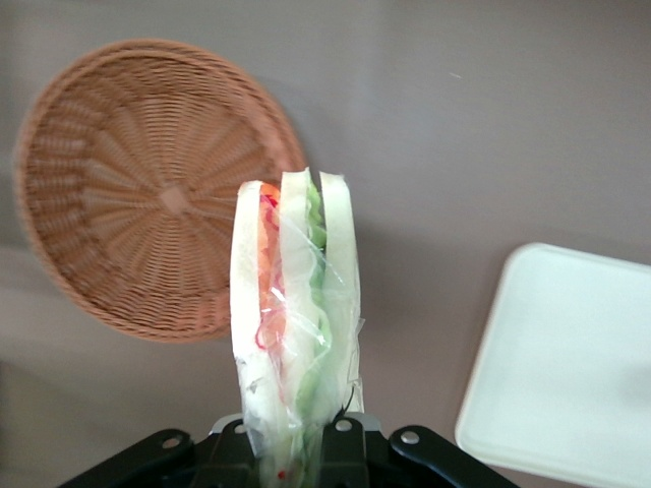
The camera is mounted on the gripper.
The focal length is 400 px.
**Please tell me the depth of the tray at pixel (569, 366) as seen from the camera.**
about 0.443 m

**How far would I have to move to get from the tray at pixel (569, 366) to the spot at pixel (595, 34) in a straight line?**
about 0.347 m

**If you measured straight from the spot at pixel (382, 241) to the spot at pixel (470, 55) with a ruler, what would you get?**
about 0.206 m

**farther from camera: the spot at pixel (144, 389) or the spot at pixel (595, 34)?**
the spot at pixel (144, 389)

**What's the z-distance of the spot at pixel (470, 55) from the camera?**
about 0.391 m

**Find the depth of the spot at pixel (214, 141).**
about 0.410 m

